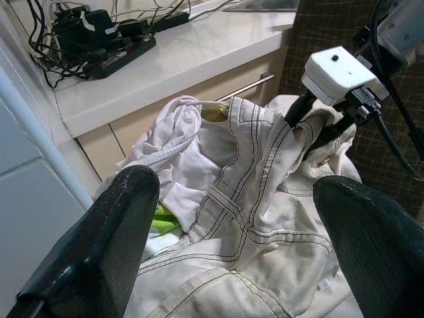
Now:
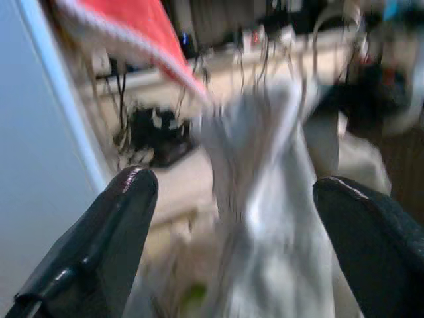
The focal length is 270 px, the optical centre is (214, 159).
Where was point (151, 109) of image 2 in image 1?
[79, 9]
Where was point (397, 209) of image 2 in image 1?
on the gripper
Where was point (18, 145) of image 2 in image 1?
out of view
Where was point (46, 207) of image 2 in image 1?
out of view
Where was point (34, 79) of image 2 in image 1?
out of view
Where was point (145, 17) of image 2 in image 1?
out of view
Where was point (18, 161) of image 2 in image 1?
out of view
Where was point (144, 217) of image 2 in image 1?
on the gripper
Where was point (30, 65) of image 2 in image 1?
out of view
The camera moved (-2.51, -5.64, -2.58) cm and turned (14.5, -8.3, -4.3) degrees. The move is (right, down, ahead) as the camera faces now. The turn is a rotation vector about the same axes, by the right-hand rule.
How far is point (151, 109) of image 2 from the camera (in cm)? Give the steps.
Match in image 1: (79, 9)
Lens distortion: small
Corrected for the turn = (79, 9) rotated by (-14.5, 8.3, 4.3) degrees = (143, 88)
Parallax in y = 88 − 109 = -21 px
Pixels from centre = 88 − 159 = -71 px
Depth = (focal length × move down − pixels from centre × move ahead) / parallax = (270 × (-5.64) − (-71) × (-2.58)) / (-21) = (-1522.8 − 183.18) / (-21) = -1705.98 / (-21) = 81.2 cm
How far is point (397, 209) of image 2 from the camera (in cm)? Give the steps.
Match in image 1: it moves with the camera, so can't triangulate
Estimated depth ≈ 7.2 cm
